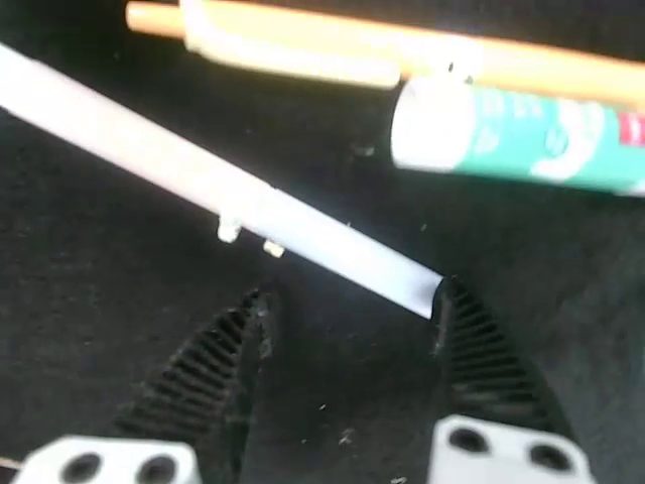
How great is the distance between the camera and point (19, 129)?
122 mm

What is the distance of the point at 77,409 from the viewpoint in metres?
0.148

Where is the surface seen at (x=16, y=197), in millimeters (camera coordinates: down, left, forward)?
(-11, 83, 127)

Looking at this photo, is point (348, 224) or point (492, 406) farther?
point (348, 224)

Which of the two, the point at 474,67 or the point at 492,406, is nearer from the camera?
the point at 492,406

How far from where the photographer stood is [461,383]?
0.299 feet

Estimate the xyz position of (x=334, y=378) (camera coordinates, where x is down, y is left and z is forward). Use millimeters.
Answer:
(47, -6, 152)

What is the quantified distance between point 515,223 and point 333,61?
73 mm

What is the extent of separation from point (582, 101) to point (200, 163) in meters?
0.104

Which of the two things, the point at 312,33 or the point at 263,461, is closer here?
the point at 312,33

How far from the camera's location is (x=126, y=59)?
0.390 feet

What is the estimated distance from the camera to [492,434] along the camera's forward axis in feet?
0.251

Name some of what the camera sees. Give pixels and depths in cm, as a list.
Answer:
- white pen (212,183): 12.6 cm
- orange pen (332,45): 11.2 cm

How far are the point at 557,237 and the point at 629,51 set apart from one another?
0.183ft

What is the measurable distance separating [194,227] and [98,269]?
1.21 inches

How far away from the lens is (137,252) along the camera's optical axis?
134mm

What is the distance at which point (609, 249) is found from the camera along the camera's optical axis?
14.3cm

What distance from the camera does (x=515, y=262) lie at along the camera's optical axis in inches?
5.61
